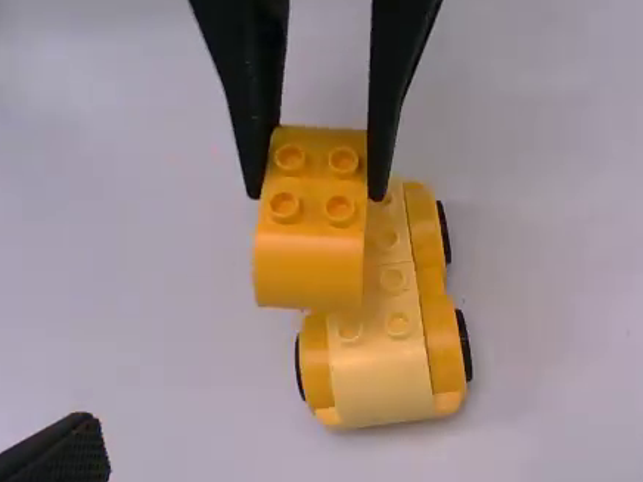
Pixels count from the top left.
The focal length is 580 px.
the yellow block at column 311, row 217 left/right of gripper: left
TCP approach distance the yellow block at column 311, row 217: 0.081 meters
